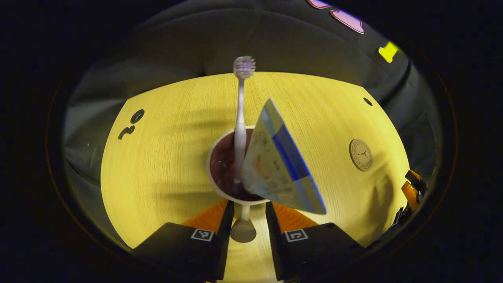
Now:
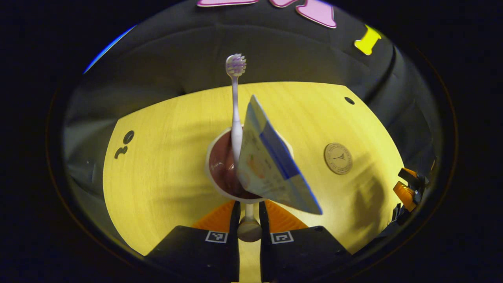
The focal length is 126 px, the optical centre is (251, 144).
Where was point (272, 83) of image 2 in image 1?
[297, 75]
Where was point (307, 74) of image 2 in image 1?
[331, 71]
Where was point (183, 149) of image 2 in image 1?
[204, 132]
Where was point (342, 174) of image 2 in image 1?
[364, 170]
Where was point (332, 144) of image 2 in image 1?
[356, 140]
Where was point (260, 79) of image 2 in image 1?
[286, 69]
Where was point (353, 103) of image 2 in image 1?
[371, 104]
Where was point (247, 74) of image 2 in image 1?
[276, 62]
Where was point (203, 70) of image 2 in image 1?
[232, 52]
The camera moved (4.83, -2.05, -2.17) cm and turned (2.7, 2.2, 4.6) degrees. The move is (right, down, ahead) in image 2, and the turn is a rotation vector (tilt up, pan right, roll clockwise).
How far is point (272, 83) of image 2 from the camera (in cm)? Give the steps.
In image 1: (297, 75)
Lens distortion: too large to triangulate
Estimated depth ≈ 38.5 cm
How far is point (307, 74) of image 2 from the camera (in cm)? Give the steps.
In image 1: (331, 71)
Lens distortion: too large to triangulate
Estimated depth ≈ 35.9 cm
